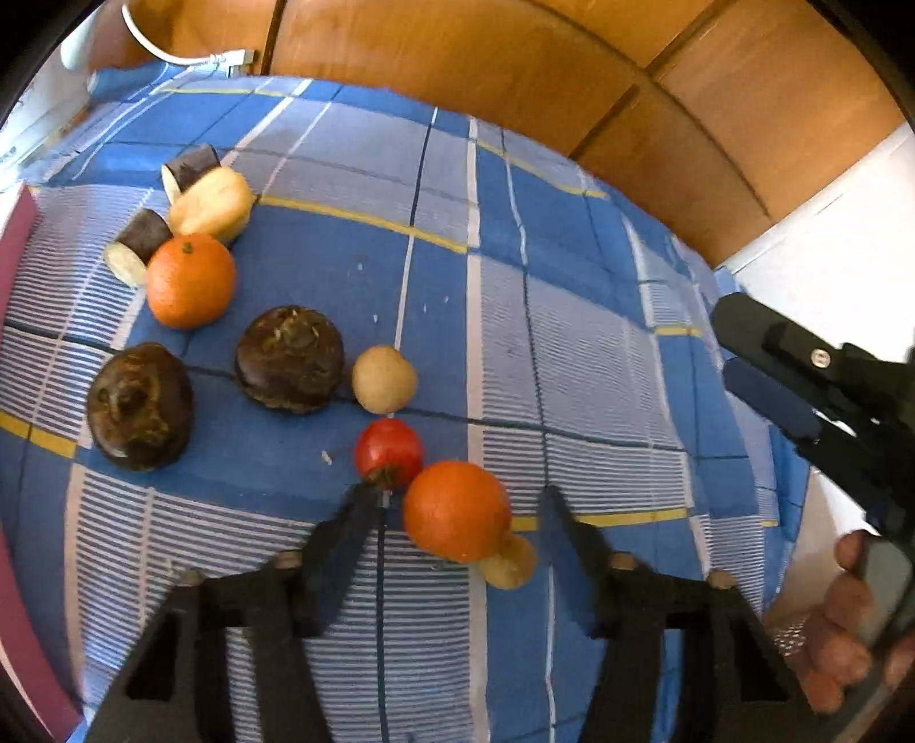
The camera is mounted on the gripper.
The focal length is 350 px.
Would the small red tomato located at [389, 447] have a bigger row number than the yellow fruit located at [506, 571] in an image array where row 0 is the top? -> no
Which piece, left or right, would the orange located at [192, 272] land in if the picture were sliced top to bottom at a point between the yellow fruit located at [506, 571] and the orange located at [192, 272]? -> left
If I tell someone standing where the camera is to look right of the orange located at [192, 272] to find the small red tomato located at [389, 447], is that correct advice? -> yes
